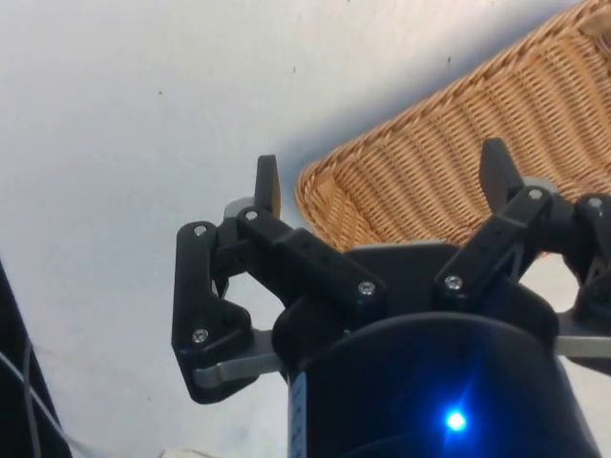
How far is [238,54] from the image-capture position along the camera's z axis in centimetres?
47.3

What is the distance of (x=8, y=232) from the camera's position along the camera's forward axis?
57.8 cm

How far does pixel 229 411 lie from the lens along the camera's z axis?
0.749 metres

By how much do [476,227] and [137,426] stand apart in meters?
0.506

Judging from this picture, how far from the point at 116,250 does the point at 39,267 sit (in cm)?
8.6

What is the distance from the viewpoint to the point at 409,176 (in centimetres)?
53.1

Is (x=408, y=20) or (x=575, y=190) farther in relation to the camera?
(x=575, y=190)

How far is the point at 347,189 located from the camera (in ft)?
1.763

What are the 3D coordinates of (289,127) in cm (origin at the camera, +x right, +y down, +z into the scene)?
(-1.5, -9.9, 51.1)

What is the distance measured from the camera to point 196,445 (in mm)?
791

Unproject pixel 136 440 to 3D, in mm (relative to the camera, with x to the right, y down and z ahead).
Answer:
(-229, 269, 784)

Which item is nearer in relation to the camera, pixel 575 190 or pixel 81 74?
pixel 81 74

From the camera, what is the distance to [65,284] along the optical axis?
2.029 feet

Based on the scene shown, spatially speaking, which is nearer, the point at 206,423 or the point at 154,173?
the point at 154,173

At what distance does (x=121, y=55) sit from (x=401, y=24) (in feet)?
0.740

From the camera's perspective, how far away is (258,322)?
65.0 centimetres

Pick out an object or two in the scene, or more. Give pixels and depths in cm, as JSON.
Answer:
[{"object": "basket", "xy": [459, 162], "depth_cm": 52.5}]

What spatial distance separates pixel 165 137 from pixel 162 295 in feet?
0.625
